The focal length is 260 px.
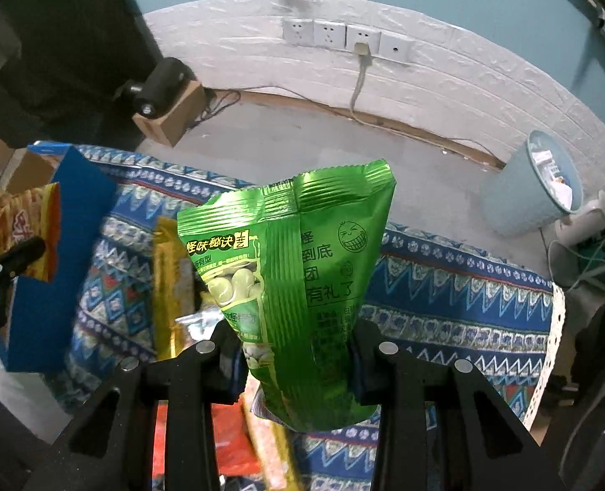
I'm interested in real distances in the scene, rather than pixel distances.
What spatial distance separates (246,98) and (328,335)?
934 millimetres

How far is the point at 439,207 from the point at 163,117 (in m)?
0.91

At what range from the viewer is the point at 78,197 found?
0.756 feet

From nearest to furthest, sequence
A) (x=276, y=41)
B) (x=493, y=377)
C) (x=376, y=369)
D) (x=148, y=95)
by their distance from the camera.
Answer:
(x=376, y=369), (x=493, y=377), (x=276, y=41), (x=148, y=95)

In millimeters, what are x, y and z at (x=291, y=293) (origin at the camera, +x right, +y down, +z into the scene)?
(-3, 14, 77)

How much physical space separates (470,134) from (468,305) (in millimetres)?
665

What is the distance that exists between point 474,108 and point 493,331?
631 mm

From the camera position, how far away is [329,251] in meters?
0.08

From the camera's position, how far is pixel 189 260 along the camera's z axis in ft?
0.78

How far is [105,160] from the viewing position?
0.31 metres

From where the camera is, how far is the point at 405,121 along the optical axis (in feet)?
2.28

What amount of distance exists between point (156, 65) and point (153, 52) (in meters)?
0.06

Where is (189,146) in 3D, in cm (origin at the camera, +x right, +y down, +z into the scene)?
(-38.4, -33.5, 77.1)

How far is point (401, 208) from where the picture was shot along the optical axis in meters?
0.67

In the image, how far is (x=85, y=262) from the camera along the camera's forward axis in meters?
0.26

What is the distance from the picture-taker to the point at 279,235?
79 millimetres

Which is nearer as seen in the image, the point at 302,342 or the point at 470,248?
the point at 302,342

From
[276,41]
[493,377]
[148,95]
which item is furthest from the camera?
[148,95]

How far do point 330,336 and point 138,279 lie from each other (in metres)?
0.27

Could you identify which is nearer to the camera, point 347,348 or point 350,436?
point 347,348

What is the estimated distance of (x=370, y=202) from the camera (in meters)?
0.08

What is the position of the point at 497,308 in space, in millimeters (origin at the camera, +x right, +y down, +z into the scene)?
(216, 72, 218)
